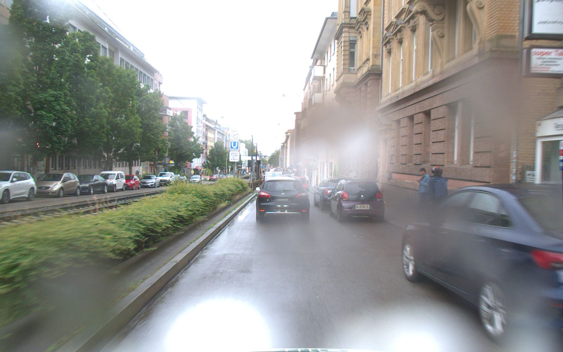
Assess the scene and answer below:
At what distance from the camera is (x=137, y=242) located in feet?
23.6

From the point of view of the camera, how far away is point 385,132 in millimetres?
24368

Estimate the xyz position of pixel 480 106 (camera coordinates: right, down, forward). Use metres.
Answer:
(5.59, -1.81, 13.60)

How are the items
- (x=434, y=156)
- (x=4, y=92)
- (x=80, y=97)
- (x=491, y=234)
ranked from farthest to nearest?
(x=80, y=97) → (x=4, y=92) → (x=434, y=156) → (x=491, y=234)

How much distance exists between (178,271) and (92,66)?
38.1 m

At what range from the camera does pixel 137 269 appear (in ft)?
21.8

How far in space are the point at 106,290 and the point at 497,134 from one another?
10.9 metres

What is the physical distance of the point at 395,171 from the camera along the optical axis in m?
23.0

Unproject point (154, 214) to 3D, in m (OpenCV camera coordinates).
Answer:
(-2.29, 0.68, 8.23)

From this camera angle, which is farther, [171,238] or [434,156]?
[434,156]

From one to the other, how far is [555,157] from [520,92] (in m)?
3.28

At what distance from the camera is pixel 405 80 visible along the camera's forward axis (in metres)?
21.5

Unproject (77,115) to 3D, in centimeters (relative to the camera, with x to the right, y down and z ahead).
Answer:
(-1724, -451, 3907)

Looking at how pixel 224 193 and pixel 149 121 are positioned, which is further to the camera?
pixel 149 121

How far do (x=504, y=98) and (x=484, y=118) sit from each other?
78 centimetres

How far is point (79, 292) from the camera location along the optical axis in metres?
4.96

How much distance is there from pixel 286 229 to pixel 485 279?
989 centimetres

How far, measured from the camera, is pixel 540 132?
32.3 feet

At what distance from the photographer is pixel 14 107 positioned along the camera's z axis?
25164 mm

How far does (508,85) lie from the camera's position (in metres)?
12.8

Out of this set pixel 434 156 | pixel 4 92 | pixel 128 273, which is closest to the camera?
pixel 128 273

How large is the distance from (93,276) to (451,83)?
13320 millimetres

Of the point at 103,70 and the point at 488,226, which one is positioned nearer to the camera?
the point at 488,226
